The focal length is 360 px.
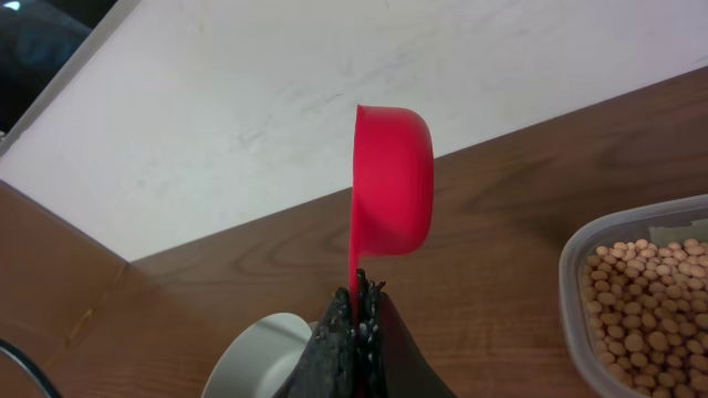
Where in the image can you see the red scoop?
(394, 181)

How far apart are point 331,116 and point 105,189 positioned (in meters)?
0.54

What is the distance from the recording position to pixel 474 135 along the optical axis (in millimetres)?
449

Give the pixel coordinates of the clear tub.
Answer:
[575,254]

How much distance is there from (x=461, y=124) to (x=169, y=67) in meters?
0.39

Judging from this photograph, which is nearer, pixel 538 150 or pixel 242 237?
pixel 538 150

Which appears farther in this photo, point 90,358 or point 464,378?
point 90,358

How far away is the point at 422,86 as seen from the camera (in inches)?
16.55

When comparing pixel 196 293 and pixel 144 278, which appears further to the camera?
pixel 144 278

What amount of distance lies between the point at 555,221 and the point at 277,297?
340mm

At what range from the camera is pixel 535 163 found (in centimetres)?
37.9

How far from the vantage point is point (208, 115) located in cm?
52.2

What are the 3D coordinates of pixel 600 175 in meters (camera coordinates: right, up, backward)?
(0.229, 0.020, -0.325)

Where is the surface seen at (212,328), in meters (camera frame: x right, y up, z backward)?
(-0.196, -0.188, -0.509)

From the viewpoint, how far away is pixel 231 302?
1.733 feet

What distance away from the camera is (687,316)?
0.17m

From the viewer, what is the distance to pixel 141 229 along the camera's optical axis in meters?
0.80

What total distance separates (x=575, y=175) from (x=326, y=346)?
0.35m

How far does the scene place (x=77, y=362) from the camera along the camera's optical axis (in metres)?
0.69
